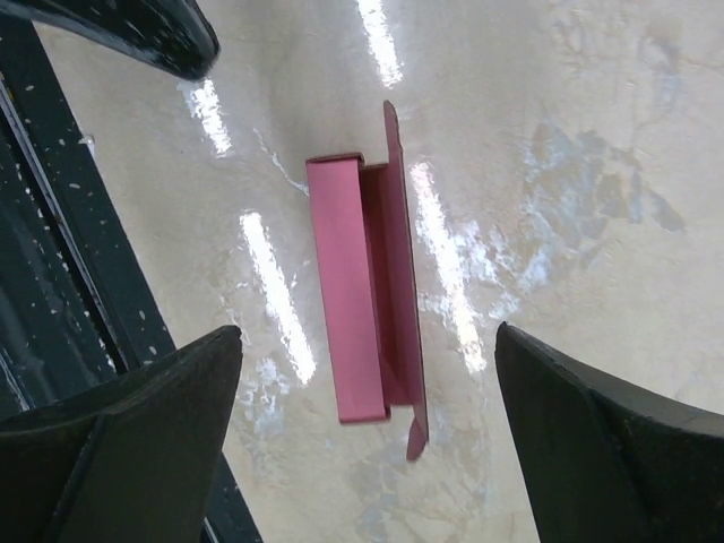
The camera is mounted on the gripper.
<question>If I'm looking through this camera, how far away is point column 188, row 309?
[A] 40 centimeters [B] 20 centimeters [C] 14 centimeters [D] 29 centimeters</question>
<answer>D</answer>
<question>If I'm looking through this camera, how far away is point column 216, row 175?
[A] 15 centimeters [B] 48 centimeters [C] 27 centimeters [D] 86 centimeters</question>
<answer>C</answer>
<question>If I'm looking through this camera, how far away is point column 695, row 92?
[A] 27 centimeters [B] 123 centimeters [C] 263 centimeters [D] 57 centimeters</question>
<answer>A</answer>
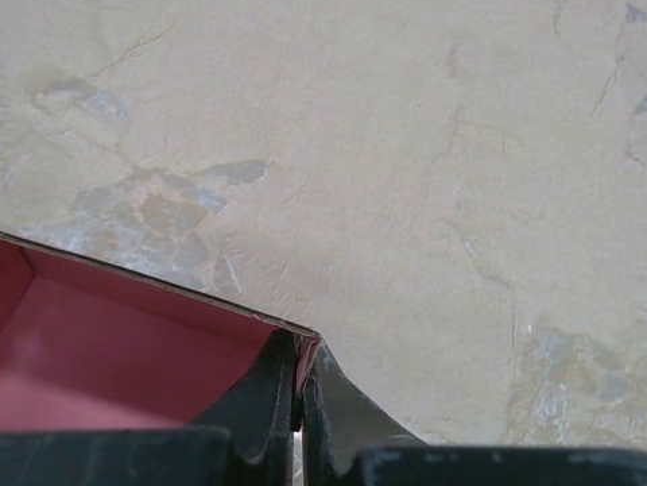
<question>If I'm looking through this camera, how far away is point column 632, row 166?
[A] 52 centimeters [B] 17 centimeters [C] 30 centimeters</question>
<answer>C</answer>
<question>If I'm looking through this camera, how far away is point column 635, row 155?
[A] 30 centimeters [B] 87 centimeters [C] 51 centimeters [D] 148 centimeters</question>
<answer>A</answer>
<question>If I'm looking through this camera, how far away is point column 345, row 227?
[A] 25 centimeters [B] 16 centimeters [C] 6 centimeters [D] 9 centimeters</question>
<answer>A</answer>
